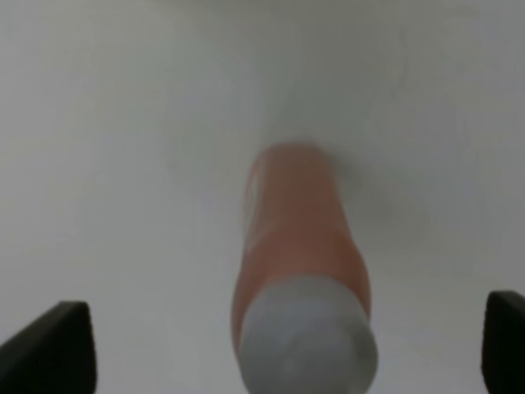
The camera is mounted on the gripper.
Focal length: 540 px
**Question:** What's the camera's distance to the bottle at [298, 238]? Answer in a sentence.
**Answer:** The bottle at [298, 238] has a depth from the camera of 0.124 metres.

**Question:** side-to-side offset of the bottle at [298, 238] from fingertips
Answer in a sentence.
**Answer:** The side offset from the fingertips to the bottle at [298, 238] works out to 0.002 metres right.

